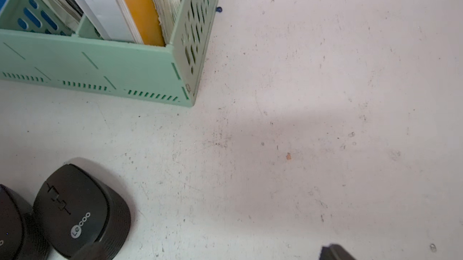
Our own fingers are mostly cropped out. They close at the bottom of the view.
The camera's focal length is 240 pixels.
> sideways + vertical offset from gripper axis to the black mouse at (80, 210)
12 cm left, then 7 cm down.
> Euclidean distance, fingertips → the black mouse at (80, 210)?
Approximately 16 cm.
